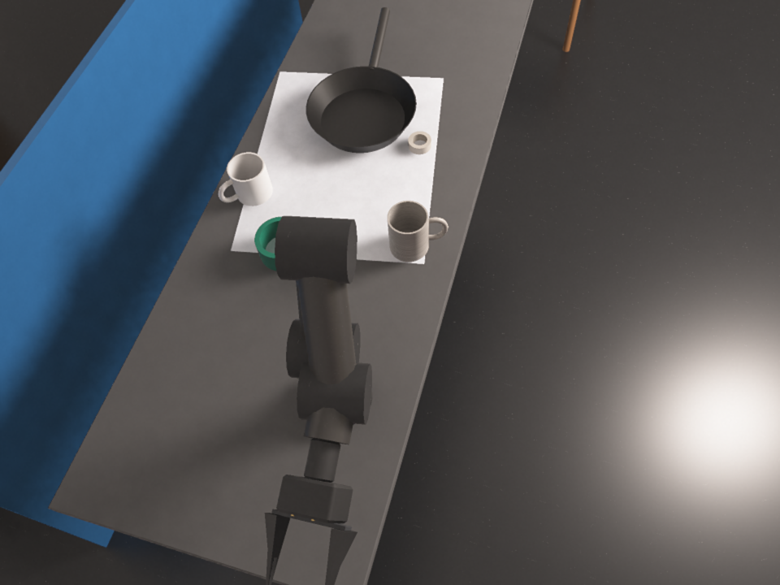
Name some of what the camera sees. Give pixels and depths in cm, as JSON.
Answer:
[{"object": "mug", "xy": [411, 222], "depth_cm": 129.0}]

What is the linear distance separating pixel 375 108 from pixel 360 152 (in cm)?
13.3

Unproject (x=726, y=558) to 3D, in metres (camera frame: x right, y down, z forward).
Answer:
(0.902, 0.713, 1.778)

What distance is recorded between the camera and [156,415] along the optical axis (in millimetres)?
1152

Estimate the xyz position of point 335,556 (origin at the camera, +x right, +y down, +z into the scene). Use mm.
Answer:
(-71, 344, 865)

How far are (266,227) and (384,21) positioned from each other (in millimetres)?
600

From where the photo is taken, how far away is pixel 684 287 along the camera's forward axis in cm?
219.2

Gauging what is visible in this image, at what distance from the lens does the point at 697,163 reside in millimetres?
2444

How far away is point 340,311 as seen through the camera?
89.3 centimetres

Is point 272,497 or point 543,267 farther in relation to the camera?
point 543,267

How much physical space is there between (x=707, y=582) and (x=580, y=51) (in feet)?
6.697

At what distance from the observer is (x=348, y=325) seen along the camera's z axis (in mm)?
913

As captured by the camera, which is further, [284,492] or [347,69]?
[347,69]

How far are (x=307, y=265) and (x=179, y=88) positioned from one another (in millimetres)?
1090

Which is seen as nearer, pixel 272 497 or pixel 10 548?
pixel 272 497

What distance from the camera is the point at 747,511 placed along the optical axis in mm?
1835

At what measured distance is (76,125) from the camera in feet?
4.532

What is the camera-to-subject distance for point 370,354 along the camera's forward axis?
118.9 cm
